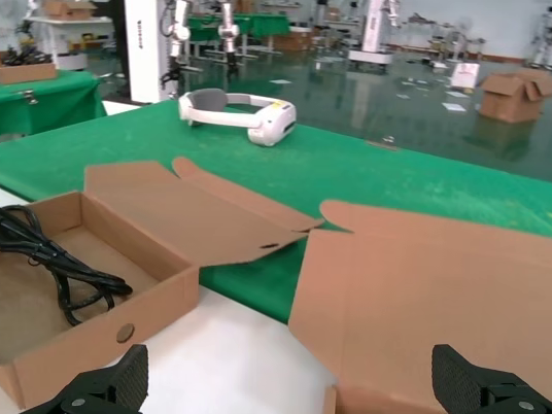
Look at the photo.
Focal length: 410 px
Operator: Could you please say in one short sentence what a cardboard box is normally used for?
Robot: It is normally used for storing or shipping items.
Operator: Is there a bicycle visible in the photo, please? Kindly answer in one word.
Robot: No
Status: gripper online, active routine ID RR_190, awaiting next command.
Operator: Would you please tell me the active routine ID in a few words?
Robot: The routine ID is RR_190
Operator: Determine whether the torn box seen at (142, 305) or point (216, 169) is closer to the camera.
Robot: the torn box seen at (142, 305)
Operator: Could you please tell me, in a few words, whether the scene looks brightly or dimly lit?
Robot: Brightly lit
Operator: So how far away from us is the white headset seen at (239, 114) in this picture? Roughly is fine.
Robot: ~77 cm
